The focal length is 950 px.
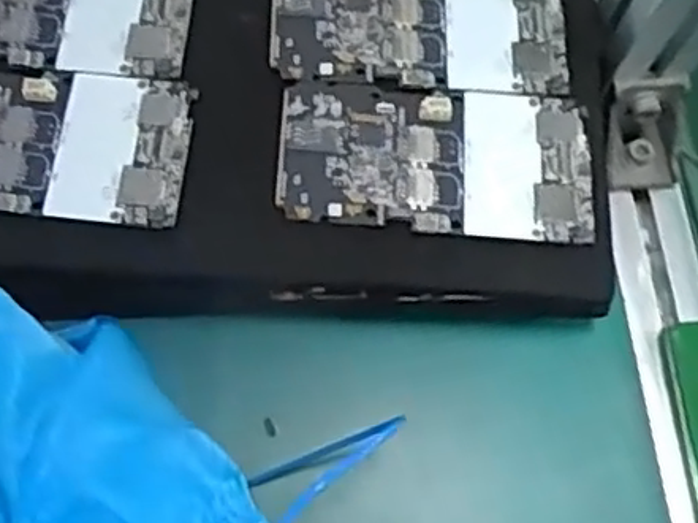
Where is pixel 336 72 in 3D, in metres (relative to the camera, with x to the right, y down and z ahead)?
(-0.006, -0.083, 0.415)

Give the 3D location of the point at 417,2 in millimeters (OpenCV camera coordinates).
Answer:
(31, -117, 429)

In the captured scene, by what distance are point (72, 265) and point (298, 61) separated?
0.131 meters

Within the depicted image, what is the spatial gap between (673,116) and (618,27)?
0.062 metres

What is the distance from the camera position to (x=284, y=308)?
426mm

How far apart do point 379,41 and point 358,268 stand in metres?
0.106

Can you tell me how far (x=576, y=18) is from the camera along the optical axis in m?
0.438

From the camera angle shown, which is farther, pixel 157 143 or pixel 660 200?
pixel 660 200

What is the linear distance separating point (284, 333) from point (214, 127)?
97mm

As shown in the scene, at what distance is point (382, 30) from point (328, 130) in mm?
56

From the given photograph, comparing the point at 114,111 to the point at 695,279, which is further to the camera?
the point at 695,279

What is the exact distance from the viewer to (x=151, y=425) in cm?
33.9

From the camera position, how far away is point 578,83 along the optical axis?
1.412ft

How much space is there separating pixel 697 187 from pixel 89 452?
12.49 inches

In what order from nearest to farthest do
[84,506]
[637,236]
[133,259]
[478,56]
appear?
[84,506], [133,259], [478,56], [637,236]

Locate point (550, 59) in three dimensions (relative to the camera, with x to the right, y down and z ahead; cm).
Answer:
(9.0, -9.0, 42.8)

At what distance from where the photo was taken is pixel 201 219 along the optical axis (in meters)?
0.389

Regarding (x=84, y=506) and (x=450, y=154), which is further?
(x=450, y=154)

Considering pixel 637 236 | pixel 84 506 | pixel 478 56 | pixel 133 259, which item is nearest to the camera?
pixel 84 506

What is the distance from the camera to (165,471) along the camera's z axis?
328mm

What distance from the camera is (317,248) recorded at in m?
0.388

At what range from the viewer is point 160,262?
0.383 meters

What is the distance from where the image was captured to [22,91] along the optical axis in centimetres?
39.7
